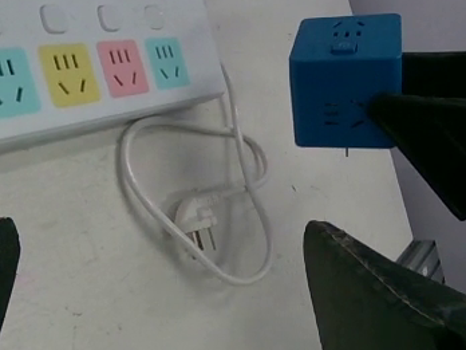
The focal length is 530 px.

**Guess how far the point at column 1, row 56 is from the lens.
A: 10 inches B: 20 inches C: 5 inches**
A: 10 inches

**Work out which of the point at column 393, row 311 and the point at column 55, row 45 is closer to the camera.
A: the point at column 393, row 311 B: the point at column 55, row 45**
A: the point at column 393, row 311

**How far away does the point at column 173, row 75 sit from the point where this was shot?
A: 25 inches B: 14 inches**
B: 14 inches

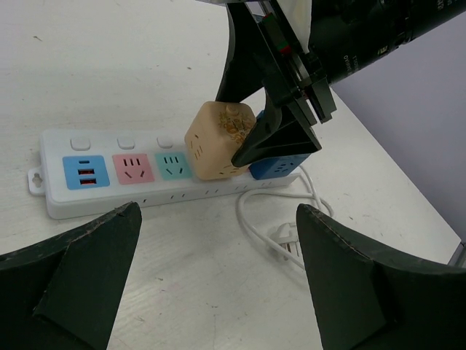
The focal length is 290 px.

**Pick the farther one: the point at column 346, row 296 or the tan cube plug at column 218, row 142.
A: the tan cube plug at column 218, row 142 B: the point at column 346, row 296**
A: the tan cube plug at column 218, row 142

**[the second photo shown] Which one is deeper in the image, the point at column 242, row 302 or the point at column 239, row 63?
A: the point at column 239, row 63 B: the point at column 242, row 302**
B: the point at column 242, row 302

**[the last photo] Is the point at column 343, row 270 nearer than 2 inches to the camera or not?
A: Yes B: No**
B: No

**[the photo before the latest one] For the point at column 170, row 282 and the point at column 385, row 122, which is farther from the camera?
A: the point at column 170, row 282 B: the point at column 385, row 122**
A: the point at column 170, row 282

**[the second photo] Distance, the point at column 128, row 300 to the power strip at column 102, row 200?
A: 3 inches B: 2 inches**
A: 3 inches

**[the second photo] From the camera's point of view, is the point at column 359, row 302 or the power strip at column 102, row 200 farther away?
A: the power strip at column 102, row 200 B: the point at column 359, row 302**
A: the power strip at column 102, row 200

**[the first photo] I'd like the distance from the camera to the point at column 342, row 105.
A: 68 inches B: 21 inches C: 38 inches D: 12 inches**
D: 12 inches

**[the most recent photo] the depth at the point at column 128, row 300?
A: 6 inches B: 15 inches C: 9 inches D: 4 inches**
C: 9 inches

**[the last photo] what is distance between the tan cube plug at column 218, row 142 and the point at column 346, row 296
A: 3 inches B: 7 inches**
B: 7 inches

